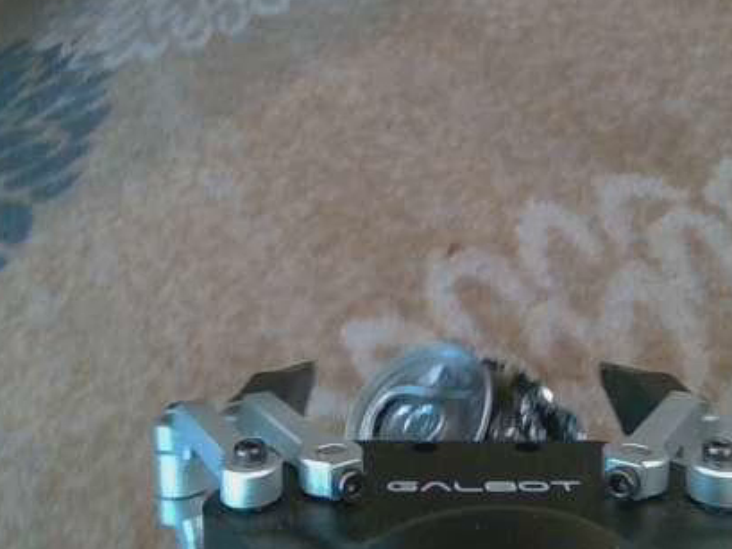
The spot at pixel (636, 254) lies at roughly 11 inches from the camera.
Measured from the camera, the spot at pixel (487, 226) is 13 inches away.
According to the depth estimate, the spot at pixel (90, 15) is 25 inches from the camera.
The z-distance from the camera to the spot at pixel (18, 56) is 24 inches.
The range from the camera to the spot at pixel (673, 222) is 11 inches.
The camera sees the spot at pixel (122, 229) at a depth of 16 inches.
